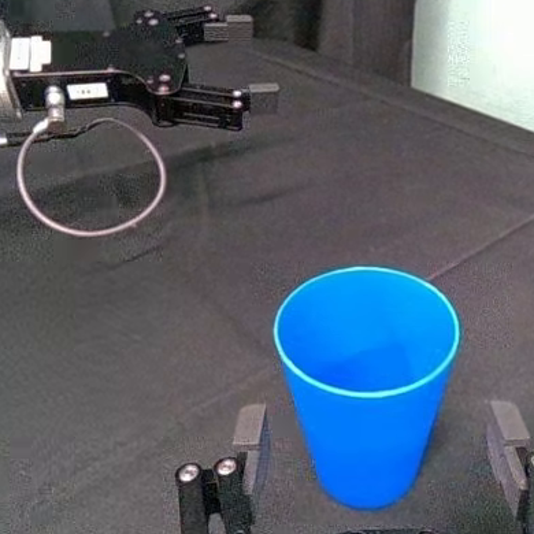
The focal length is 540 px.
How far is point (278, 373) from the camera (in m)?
0.276
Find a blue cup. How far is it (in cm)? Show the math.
Pixel: (367, 336)
Opposite edges: (347, 268), (413, 480)
Span in pixels = √((413 - 347)² + (480 - 268)²) = 222 px
Real span ≈ 8.8 cm
Depth = focal length · real span / span in pixels = 540 · 8.8 / 222 = 21.4 cm
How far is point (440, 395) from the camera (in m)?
0.183
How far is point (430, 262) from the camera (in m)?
0.350
